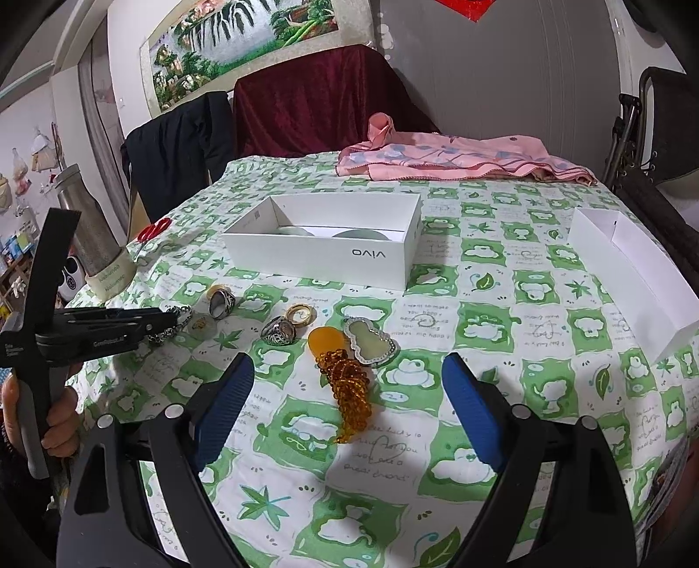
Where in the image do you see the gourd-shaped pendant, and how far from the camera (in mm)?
<370, 345>, 173 millimeters
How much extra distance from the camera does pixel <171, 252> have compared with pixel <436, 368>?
186 millimeters
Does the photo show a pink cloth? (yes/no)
yes
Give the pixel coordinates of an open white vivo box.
<323, 258>
